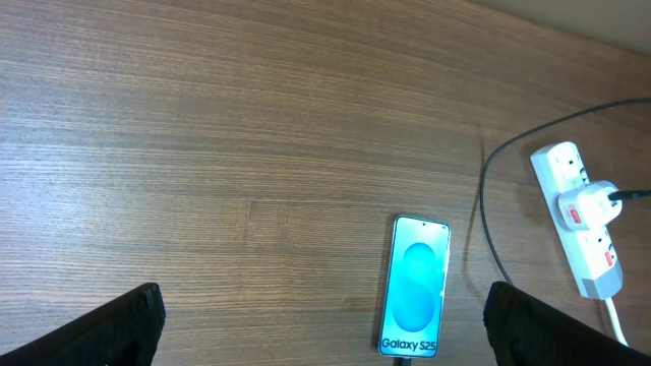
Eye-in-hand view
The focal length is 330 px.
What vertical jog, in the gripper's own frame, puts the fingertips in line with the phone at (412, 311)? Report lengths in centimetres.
Move 20.7 centimetres down.
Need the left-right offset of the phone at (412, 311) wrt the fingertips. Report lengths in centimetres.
Around 9.3 centimetres to the right.
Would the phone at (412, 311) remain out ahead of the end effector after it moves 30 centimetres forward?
no
